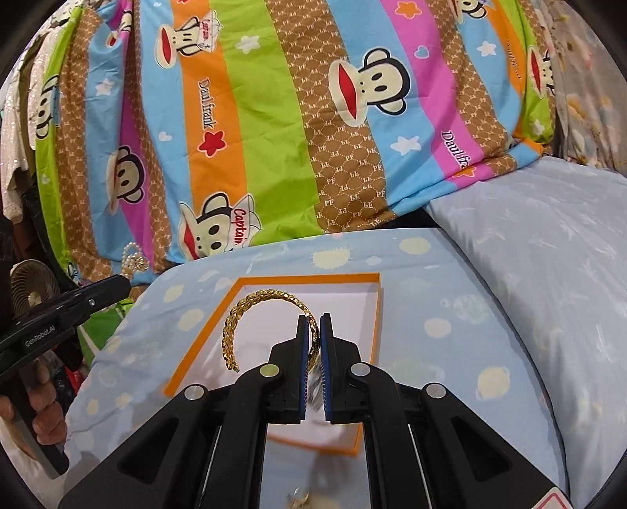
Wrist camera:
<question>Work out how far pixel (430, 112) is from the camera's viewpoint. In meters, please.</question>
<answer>0.425 meters.</answer>
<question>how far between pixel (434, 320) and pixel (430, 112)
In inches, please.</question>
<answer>18.1 inches.</answer>
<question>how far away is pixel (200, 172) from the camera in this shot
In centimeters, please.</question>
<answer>48.3 centimeters.</answer>
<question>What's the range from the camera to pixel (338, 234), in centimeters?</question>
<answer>44.4 centimeters.</answer>
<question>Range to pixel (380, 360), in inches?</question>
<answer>8.7 inches.</answer>
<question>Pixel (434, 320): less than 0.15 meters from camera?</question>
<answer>No.</answer>
